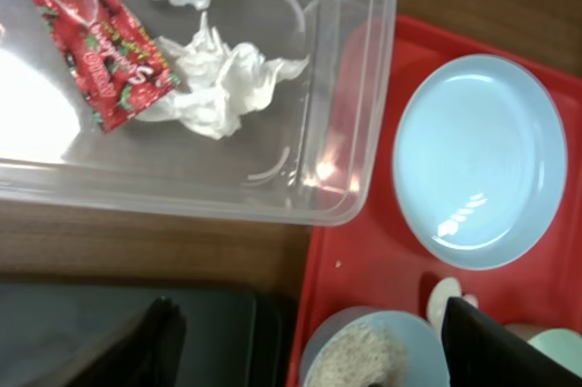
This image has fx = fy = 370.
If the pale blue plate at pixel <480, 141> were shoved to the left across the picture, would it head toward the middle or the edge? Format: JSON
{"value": "the middle"}
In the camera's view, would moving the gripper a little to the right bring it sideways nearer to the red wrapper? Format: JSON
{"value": "no"}
